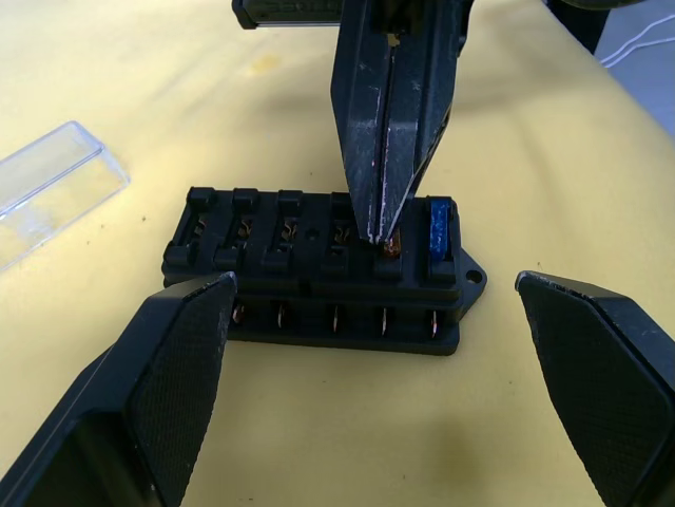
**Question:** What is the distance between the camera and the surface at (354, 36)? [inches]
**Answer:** About 4.3 in from the camera.

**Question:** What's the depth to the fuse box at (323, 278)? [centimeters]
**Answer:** Somewhere near 12.0 cm.

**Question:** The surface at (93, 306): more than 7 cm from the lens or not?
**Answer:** yes

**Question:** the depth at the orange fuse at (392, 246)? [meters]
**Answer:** Estimated at 0.118 m.

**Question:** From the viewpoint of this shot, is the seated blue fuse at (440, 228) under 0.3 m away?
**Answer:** yes

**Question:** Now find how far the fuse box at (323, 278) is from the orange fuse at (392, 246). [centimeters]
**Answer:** 2.2 cm or so.

